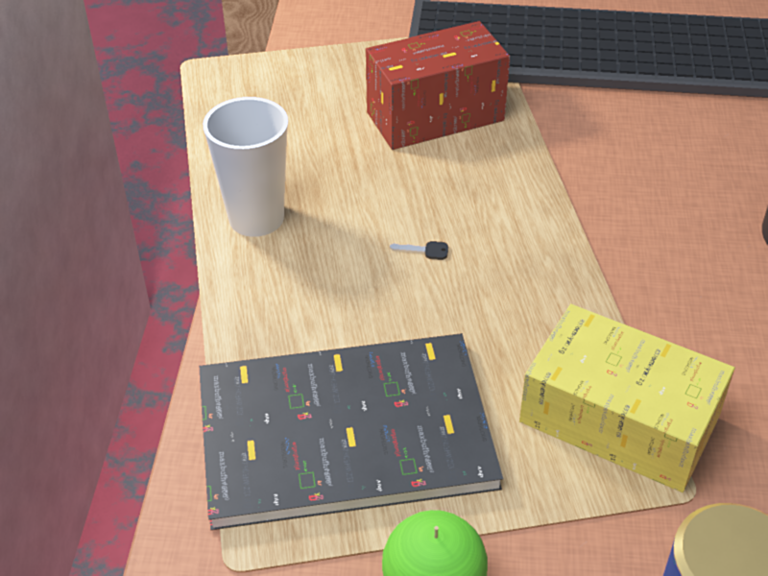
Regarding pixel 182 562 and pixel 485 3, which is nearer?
pixel 182 562

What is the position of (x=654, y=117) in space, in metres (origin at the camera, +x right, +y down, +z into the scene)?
(0.267, -0.168, 1.135)

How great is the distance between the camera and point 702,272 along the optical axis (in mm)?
981

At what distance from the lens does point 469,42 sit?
3.572 ft

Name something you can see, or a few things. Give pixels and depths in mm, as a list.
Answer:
- cup (250, 166): 945 mm

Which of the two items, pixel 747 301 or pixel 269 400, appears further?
pixel 747 301

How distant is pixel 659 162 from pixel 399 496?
0.456 meters

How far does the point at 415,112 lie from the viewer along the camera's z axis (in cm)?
107.5

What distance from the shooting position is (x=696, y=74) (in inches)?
45.37

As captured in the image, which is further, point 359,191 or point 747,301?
point 359,191

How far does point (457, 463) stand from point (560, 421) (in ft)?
0.271

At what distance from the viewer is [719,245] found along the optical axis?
1.004m

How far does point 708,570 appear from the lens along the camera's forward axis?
65.3cm

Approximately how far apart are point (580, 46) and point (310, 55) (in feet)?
0.925

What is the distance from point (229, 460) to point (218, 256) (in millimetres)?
229

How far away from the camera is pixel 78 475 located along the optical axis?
1691mm

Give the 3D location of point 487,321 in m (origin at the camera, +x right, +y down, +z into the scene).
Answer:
(0.084, 0.027, 0.939)

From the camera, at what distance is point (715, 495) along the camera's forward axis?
2.692 feet
